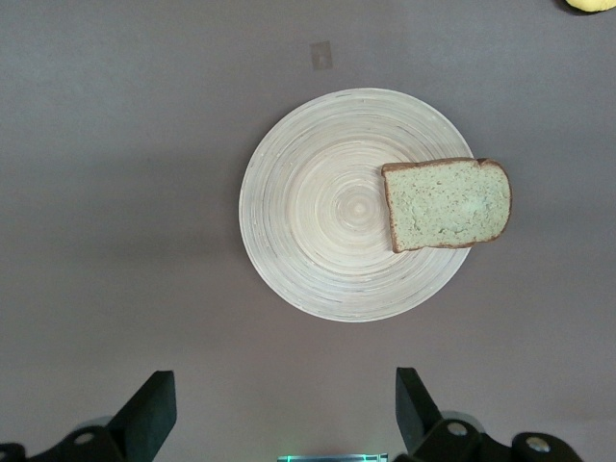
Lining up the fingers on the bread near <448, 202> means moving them 6.9 inches right and 3.0 inches up.
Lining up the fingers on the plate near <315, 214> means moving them 0.6 inches right and 2.4 inches up.
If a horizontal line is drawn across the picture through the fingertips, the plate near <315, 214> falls above it.
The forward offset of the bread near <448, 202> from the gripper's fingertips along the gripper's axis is 11.5 inches.
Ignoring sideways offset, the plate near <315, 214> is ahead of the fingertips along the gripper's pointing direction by 13.2 inches.
